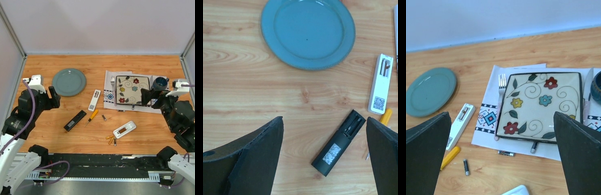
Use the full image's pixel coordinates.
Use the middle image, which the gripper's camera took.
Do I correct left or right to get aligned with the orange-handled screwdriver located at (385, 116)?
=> right
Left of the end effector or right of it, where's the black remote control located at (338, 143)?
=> right
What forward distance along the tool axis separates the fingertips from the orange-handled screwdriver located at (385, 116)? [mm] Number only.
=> 146
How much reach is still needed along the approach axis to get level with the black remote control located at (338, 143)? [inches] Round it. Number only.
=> 3
